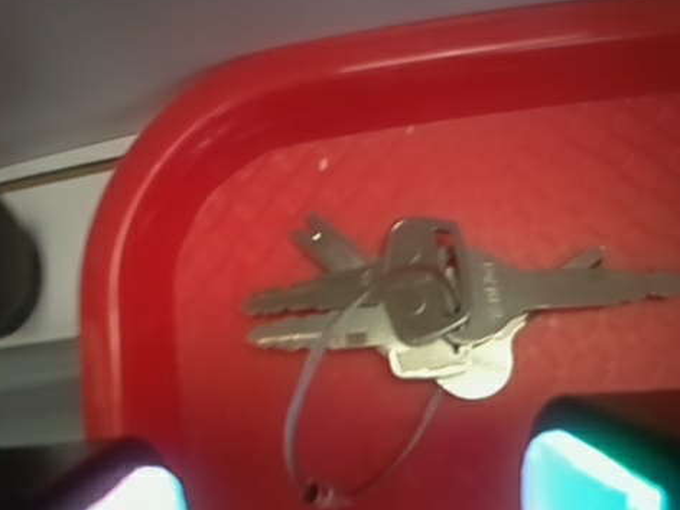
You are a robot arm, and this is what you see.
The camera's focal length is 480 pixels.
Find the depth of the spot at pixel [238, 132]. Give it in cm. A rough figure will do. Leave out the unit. 12
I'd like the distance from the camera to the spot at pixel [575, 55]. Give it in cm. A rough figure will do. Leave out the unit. 11
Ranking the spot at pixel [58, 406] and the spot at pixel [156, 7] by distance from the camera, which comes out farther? spot at pixel [58, 406]
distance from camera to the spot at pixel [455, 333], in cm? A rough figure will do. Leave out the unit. 10
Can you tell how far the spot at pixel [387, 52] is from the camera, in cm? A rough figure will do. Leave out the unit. 11
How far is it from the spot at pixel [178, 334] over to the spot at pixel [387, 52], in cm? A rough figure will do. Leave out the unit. 8
